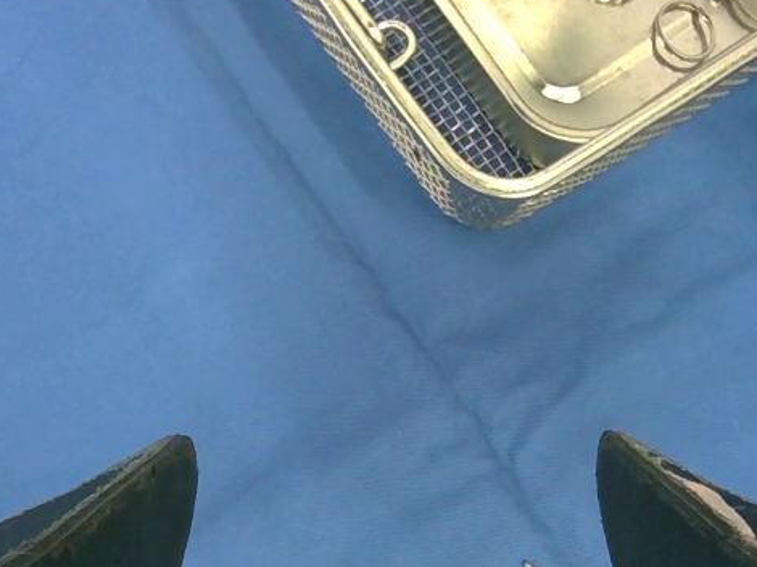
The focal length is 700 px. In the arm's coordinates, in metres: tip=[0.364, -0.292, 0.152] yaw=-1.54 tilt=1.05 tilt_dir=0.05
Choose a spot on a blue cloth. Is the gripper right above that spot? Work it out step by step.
Blue cloth: at (81, 237)
Going straight down, the gripper lands at: (404, 466)
Offset right in the image ≈ -0.136 m
Offset up in the image ≈ 0.096 m
Image right, in the arm's axes = (cos(yaw), sin(yaw)) = (cos(-1.54), sin(-1.54)) = (0.031, -1.000)
Image up, in the arm's axes = (-sin(yaw), cos(yaw)) = (1.000, 0.031)
Move = offset right · image right + offset up · image up = -0.136 · (0.031, -1.000) + 0.096 · (1.000, 0.031) = (0.092, 0.139) m
New position = tip + move = (0.364, -0.292) + (0.092, 0.139) = (0.456, -0.153) m
Length of the move = √(0.092² + 0.139²) = 0.167 m
Lined up (within 0.02 m)? 0.167 ≥ 0.02, so no
